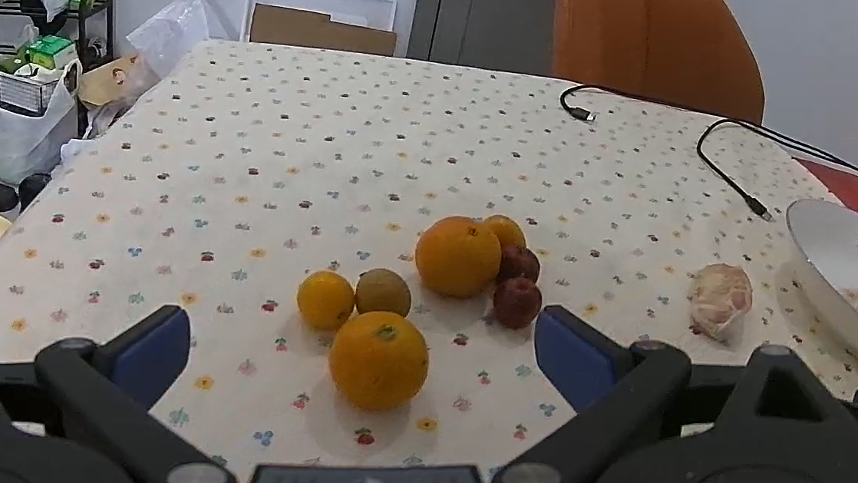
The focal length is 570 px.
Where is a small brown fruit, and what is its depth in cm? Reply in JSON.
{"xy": [518, 299], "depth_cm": 25.8}
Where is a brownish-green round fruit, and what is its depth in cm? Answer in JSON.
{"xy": [381, 289], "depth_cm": 24.1}
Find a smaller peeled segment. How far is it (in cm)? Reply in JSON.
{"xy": [718, 296], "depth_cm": 27.8}
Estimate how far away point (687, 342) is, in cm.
26.3
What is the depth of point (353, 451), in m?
0.193
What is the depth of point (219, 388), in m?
0.209
